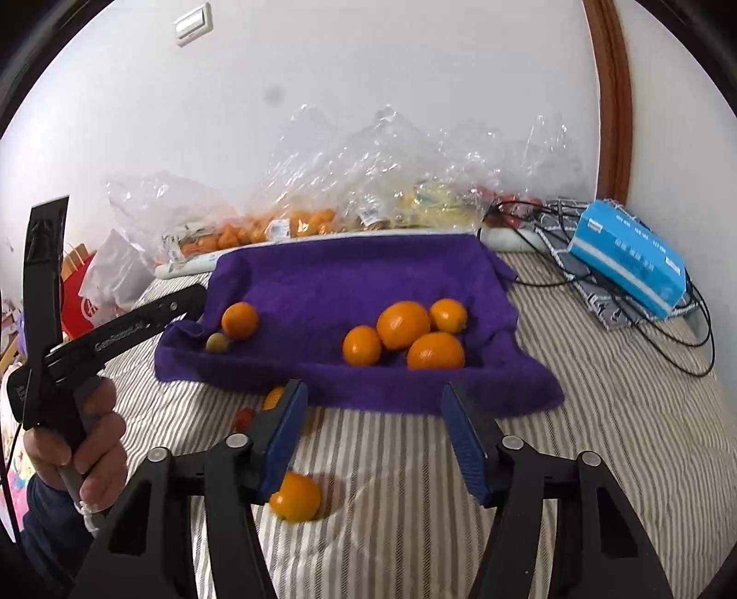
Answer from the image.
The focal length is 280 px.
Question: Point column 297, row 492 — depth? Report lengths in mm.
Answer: About 139 mm

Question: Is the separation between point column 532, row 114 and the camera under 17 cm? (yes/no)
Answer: No

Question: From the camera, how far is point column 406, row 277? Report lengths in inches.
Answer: About 12.7 in

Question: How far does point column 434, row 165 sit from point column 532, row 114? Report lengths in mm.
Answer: About 247 mm

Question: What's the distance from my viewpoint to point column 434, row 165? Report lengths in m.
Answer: About 0.371 m

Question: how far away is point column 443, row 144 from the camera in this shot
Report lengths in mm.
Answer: About 356 mm

